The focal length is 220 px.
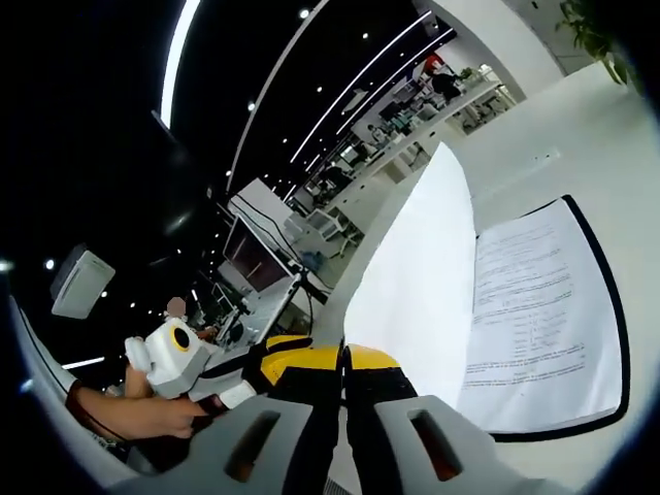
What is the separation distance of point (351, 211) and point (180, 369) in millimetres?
2929

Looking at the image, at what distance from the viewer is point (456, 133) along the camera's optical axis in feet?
6.091

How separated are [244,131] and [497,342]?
370.9 centimetres

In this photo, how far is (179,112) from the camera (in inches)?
66.67

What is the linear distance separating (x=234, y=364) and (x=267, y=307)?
17.88 inches

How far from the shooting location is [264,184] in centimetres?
475.2

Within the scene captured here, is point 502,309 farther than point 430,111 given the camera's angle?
No

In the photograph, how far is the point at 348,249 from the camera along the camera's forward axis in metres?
3.602

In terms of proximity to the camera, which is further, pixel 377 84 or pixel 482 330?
pixel 377 84

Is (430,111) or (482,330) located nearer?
(482,330)

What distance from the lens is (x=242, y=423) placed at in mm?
43

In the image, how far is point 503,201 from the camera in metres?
0.326

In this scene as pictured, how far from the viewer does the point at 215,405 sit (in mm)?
143

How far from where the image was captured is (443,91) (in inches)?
116.87

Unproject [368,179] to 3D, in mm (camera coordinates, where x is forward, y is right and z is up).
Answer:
(2587, 371, 897)

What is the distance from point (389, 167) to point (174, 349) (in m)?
3.243

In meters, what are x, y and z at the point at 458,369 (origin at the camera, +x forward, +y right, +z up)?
(0.183, 0.128, -0.126)

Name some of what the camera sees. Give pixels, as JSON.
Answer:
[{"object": "page", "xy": [423, 279]}]
